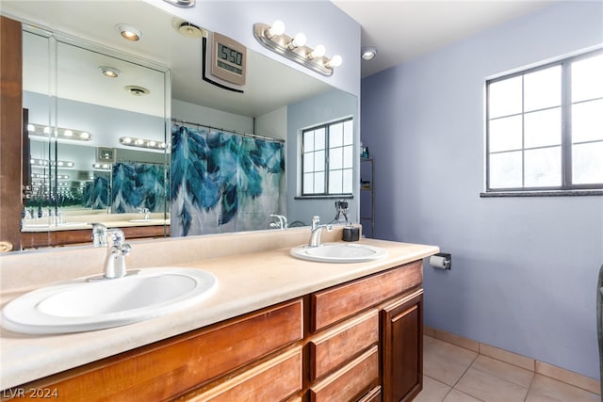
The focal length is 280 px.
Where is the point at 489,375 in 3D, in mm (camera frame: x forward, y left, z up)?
(1903, -1270, -1178)

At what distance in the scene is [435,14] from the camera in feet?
6.45

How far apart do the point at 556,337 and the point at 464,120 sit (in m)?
1.63

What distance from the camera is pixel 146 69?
1.16m

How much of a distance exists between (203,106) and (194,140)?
0.18 meters

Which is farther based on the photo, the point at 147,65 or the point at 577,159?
the point at 577,159

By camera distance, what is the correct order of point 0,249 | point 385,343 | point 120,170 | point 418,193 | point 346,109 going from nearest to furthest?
1. point 0,249
2. point 120,170
3. point 385,343
4. point 346,109
5. point 418,193

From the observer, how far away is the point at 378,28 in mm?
2143

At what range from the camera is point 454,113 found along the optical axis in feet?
7.54

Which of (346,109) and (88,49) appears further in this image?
(346,109)

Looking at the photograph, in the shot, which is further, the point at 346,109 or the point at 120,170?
the point at 346,109

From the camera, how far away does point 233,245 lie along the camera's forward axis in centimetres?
140

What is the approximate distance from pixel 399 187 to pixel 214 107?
186 cm

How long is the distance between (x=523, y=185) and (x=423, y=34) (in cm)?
137

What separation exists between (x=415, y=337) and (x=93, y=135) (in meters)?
1.79

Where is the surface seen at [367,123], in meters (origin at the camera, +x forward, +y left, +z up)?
(2.90, -0.68, 0.79)

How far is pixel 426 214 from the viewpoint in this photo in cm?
247

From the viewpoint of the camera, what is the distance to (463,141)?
2.25m

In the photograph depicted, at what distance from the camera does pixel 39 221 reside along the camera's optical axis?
945 mm

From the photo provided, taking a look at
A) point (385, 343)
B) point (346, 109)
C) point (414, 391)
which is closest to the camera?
point (385, 343)

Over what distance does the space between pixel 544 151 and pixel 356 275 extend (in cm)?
181

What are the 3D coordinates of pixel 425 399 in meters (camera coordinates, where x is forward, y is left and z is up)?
(1.67, -0.74, -1.18)

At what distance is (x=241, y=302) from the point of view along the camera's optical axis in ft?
2.51
